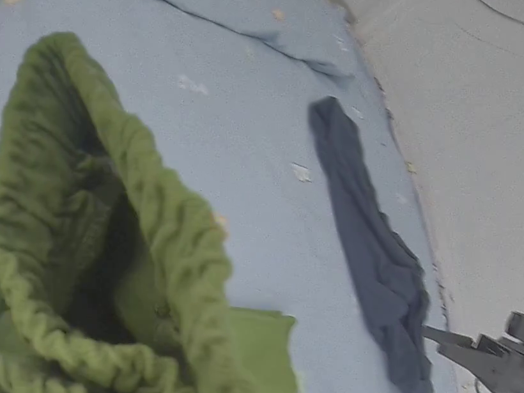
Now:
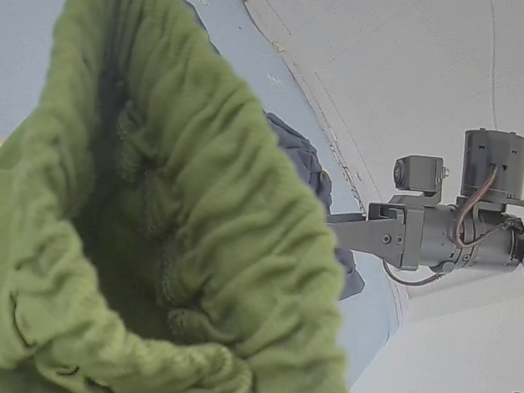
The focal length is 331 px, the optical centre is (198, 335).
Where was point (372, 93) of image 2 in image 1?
[480, 228]
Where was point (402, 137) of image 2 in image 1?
[497, 273]
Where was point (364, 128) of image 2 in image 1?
[466, 256]
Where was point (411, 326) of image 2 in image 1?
out of view
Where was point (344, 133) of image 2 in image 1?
[447, 256]
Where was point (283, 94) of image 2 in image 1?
[406, 212]
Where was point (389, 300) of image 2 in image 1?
out of view
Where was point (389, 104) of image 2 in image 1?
[491, 241]
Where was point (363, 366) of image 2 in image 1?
out of view
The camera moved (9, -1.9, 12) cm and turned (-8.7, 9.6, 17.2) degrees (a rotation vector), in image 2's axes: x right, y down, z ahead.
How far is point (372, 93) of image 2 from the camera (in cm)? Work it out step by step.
Same point in image 1: (480, 228)
Lens distortion: too large to triangulate
Depth by eye ≈ 60.1 cm
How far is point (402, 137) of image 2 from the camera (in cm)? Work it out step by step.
Same point in image 1: (497, 273)
Lens distortion: too large to triangulate
Depth by eye ≈ 60.0 cm
